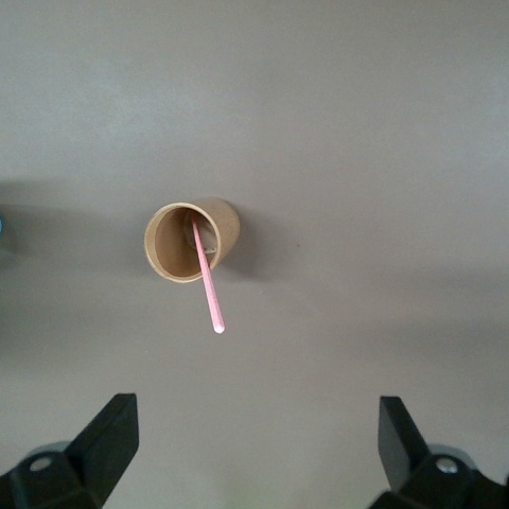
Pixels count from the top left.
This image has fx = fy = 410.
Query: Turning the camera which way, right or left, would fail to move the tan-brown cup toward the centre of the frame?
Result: right
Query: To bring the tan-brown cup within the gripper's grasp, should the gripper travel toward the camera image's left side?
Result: yes
